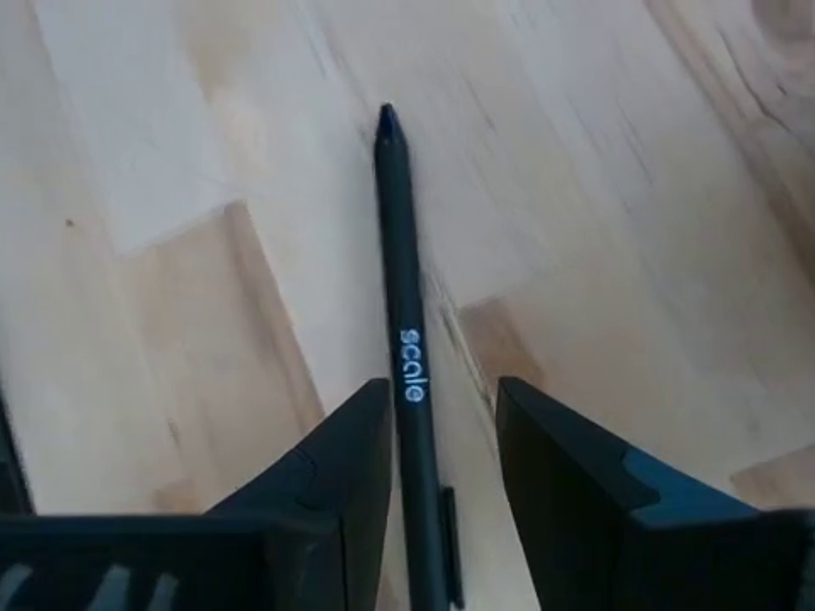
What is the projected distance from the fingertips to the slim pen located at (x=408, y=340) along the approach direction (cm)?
That'd be 3.3 centimeters.

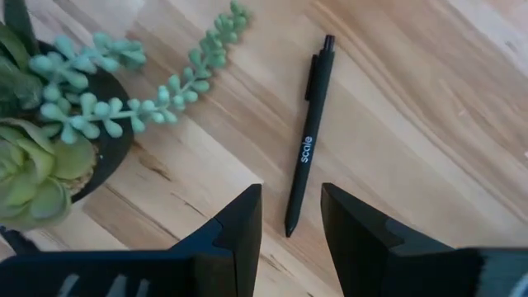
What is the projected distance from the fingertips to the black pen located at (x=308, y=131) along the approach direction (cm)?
That'd be 7.9 centimeters.

